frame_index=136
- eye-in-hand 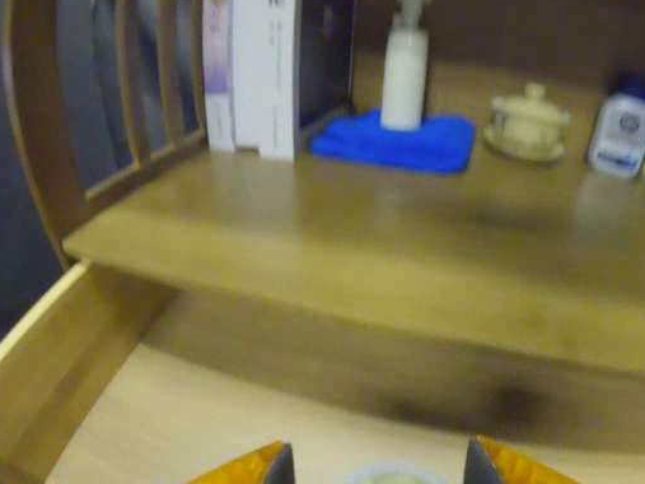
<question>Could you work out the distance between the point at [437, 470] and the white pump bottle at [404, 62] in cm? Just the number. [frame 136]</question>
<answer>41.5</answer>
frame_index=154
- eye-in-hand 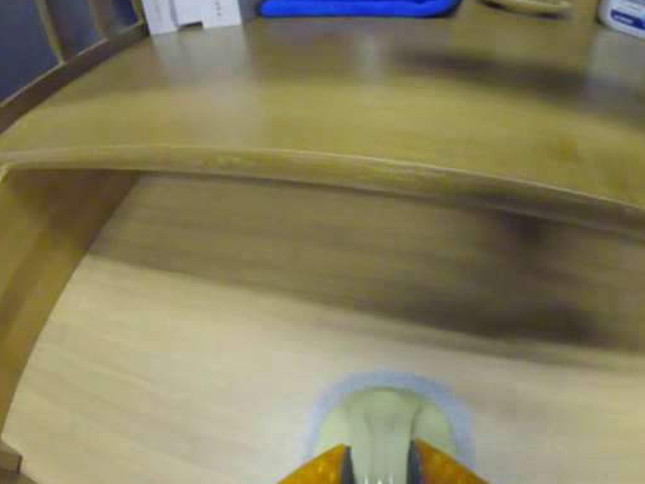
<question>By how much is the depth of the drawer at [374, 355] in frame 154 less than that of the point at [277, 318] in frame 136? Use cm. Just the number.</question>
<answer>15.1</answer>
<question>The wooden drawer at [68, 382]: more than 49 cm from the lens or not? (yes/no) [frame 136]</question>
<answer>No</answer>
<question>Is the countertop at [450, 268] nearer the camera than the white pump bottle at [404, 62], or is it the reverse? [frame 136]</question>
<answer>countertop</answer>
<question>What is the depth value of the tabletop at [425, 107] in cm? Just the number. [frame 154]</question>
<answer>13.2</answer>
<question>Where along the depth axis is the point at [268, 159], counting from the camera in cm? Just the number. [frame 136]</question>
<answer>36.4</answer>
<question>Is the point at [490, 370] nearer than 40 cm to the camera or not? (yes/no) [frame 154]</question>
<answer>Yes</answer>
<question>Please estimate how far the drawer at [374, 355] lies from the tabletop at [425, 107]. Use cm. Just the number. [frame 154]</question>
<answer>13.2</answer>
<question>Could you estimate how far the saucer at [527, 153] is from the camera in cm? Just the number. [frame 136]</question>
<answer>36.2</answer>
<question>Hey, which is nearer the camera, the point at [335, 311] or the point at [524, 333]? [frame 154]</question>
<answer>point at [524, 333]</answer>
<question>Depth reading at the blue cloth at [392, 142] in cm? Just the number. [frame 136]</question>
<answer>34.7</answer>
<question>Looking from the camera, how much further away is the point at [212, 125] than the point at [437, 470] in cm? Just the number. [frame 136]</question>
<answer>17.6</answer>
